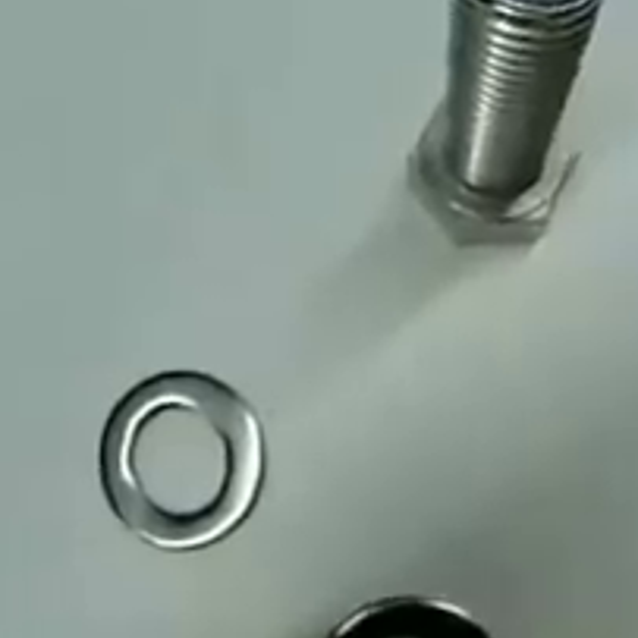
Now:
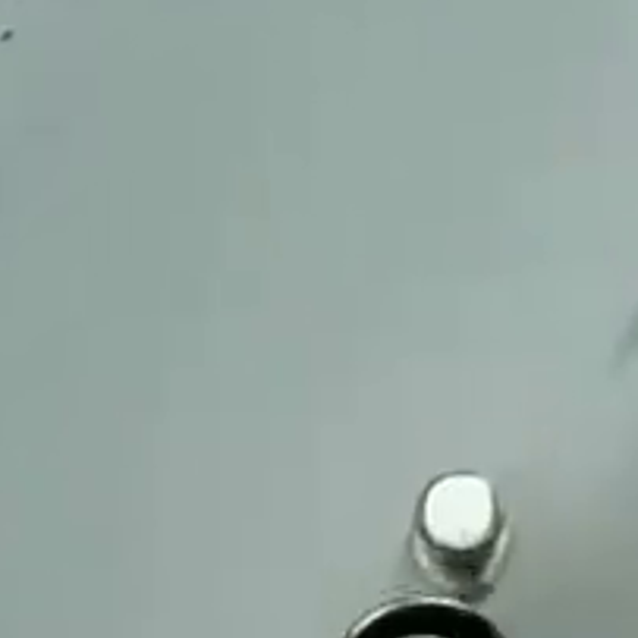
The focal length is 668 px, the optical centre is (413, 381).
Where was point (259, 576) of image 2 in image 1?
[204, 202]
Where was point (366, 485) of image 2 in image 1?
[373, 93]
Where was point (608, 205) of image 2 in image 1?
out of view
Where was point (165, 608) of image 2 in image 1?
[70, 247]
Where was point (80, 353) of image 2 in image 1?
out of view
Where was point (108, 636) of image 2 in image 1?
out of view
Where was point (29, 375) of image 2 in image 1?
out of view
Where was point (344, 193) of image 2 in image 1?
out of view
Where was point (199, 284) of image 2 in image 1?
out of view
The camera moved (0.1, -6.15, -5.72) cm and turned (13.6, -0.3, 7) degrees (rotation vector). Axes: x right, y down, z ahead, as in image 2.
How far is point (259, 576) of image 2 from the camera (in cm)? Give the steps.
In image 1: (204, 202)
Lens distortion: too large to triangulate
Depth ≈ 20.0 cm
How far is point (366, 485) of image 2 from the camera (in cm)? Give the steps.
In image 1: (373, 93)
Lens distortion: too large to triangulate
Depth ≈ 20.9 cm
